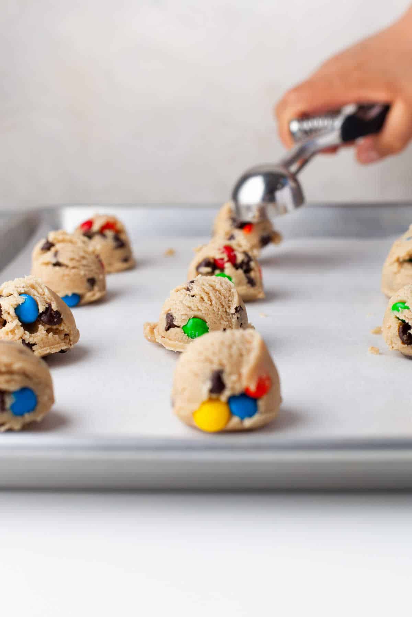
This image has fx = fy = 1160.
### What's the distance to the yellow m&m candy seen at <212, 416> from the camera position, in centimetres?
Roughly 42.7 centimetres.

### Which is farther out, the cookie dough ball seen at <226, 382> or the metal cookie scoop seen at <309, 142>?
The metal cookie scoop.

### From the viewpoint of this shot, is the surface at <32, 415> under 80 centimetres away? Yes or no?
Yes.

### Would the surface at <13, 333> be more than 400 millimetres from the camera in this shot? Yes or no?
Yes.

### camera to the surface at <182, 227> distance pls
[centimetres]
Roughly 69.7 centimetres.

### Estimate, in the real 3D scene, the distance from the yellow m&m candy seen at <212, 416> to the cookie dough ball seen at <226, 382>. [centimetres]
Roughly 1.3 centimetres.

